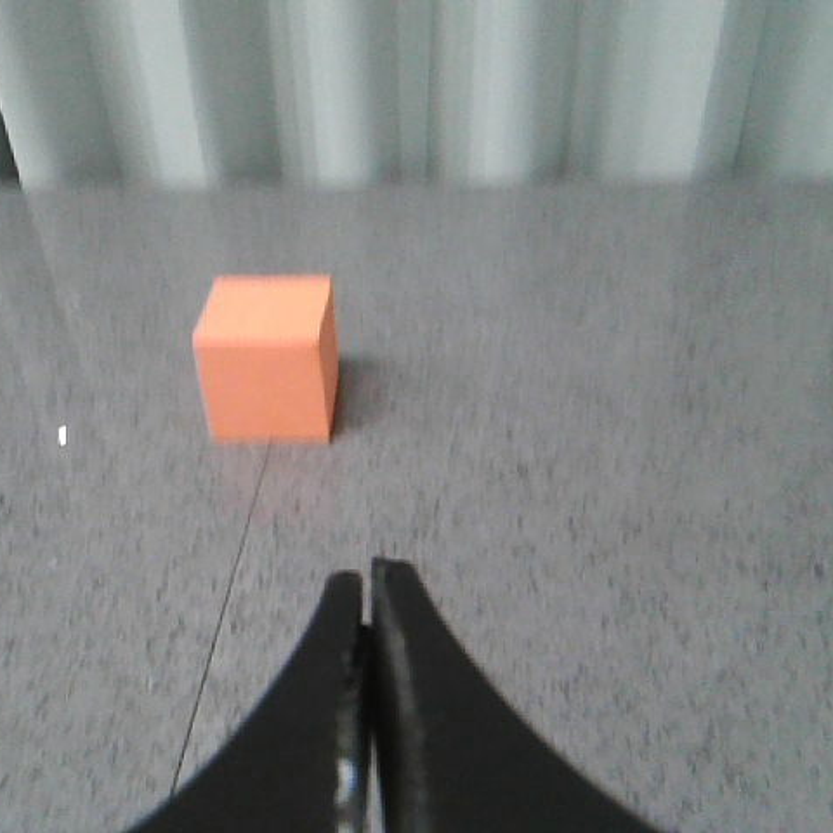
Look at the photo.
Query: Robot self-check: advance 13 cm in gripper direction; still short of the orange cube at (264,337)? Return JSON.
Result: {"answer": true}
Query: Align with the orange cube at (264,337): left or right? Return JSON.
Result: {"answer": "left"}
